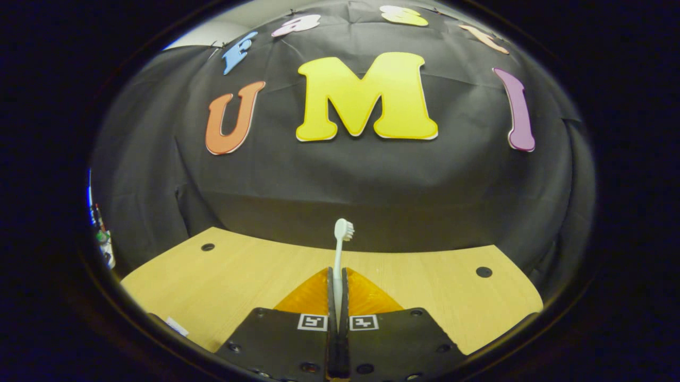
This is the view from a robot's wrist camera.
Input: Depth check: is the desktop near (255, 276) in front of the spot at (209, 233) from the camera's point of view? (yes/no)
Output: yes
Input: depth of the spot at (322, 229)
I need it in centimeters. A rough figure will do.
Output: roughly 45 centimeters
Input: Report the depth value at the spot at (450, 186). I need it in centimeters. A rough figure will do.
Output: roughly 34 centimeters
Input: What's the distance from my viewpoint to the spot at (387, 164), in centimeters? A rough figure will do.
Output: roughly 37 centimeters
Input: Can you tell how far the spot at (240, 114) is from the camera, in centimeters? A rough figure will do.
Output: roughly 42 centimeters
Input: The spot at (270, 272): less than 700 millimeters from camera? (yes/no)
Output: yes
